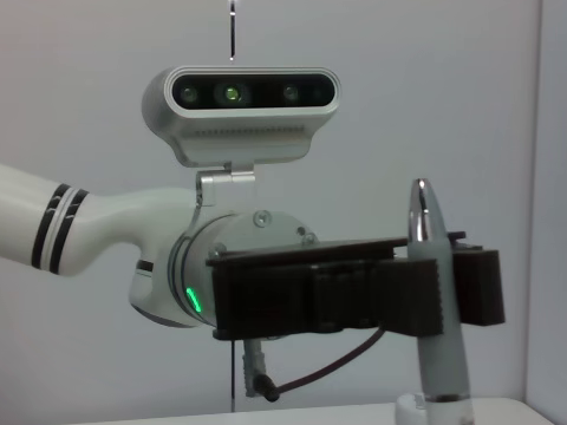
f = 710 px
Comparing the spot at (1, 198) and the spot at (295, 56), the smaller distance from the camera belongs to the spot at (1, 198).
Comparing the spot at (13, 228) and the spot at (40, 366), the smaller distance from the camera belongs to the spot at (13, 228).
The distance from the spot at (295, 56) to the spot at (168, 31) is 14.6 centimetres.
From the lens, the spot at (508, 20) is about 86.0 centimetres away.
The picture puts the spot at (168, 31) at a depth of 80.5 centimetres.
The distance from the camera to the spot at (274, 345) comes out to 86.5 centimetres.
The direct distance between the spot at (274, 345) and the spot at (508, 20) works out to 47.8 centimetres.
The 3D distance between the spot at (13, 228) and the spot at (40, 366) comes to 38.8 centimetres.
